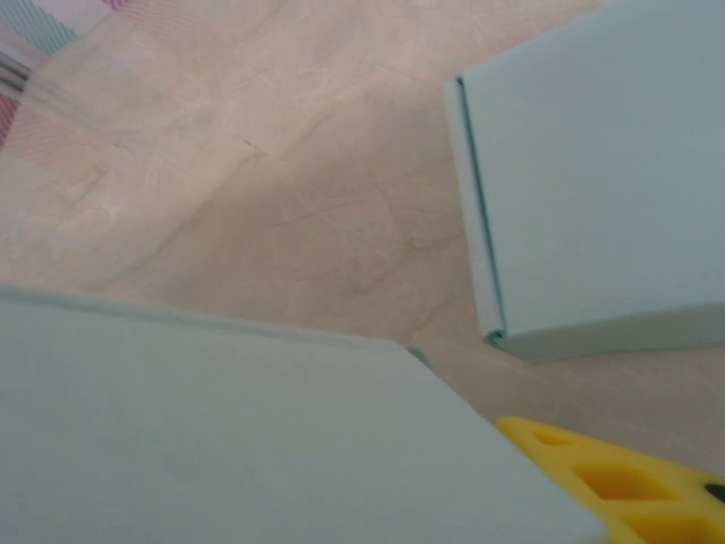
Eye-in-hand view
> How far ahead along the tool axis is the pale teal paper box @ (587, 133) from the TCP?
7.1 centimetres
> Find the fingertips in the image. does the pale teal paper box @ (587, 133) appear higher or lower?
Higher
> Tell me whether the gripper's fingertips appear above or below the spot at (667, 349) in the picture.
Below
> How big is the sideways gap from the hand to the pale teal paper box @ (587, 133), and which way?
Right: 6.8 centimetres
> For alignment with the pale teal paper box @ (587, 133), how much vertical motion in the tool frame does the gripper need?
Up: 5.2 centimetres
